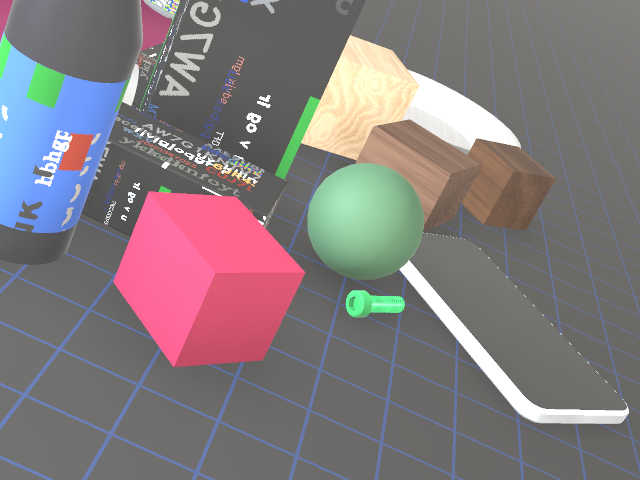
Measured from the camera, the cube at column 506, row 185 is 63 cm away.
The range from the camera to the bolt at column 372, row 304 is 47 cm.
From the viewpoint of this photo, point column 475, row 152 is 65 cm away.
